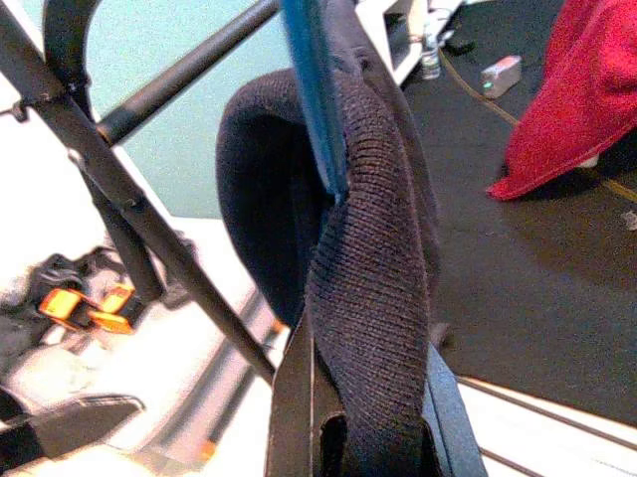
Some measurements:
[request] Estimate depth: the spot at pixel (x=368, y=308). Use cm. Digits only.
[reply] 6
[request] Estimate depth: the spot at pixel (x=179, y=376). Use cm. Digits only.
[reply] 75
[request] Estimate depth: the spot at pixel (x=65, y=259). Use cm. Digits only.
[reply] 101
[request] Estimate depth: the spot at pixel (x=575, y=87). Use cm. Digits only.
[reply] 105
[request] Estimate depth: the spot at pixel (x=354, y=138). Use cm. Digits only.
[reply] 6
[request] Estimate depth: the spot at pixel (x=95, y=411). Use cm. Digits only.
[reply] 20
